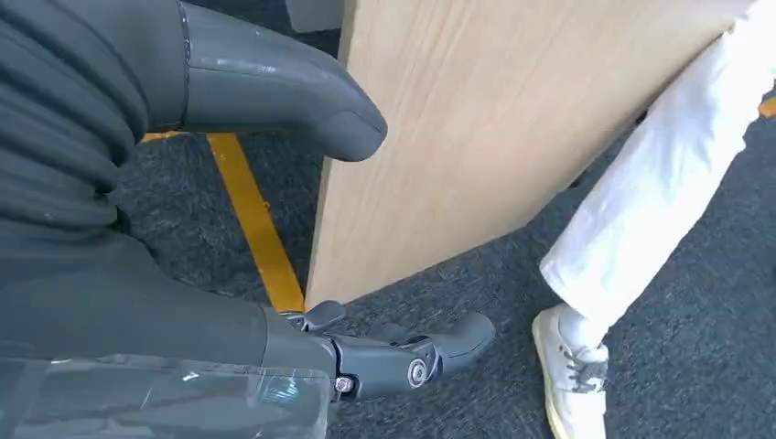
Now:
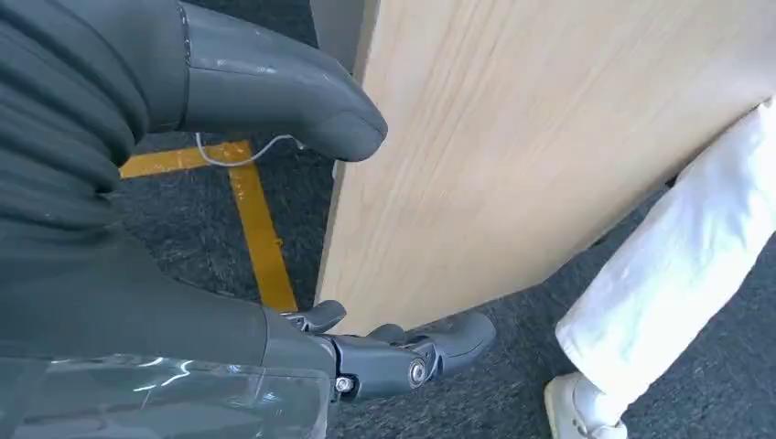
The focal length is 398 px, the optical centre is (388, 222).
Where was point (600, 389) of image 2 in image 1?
[583, 315]
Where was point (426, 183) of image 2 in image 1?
[415, 121]
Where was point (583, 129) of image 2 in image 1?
[560, 61]
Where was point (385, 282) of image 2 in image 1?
[378, 228]
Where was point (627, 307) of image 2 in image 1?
[605, 237]
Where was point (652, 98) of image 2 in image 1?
[624, 27]
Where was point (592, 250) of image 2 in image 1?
[569, 192]
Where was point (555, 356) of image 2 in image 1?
[539, 292]
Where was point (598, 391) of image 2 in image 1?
[581, 318]
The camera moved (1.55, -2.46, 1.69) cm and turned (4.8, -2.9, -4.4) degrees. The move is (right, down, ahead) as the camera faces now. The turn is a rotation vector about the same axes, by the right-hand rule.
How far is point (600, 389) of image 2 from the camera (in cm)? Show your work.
In image 1: (583, 315)
Lens distortion: small
Corrected for the turn = (583, 315) rotated by (-4.8, 2.9, 4.4) degrees = (605, 370)
Shift in y = 370 - 389 = -19 px
Pixels from centre = 370 - 222 = 148 px
Depth = (focal length · move down - pixels from centre · move ahead) / shift = (398 · (-2.46) - 148 · 1.69) / (-19) = (-979.08 - 250.12) / (-19) = -1229.2 / (-19) = 64.7 cm
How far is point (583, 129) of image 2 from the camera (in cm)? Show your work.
In image 1: (560, 61)
Lens distortion: small
Corrected for the turn = (560, 61) rotated by (-4.8, 2.9, 4.4) degrees = (590, 109)
Shift in y = 109 - 129 = -20 px
Pixels from centre = 109 - 222 = -113 px
Depth = (focal length · move down - pixels from centre · move ahead) / shift = (398 · (-2.46) - (-113) · 1.69) / (-20) = (-979.08 - (-190.97)) / (-20) = -788.11 / (-20) = 39.4 cm
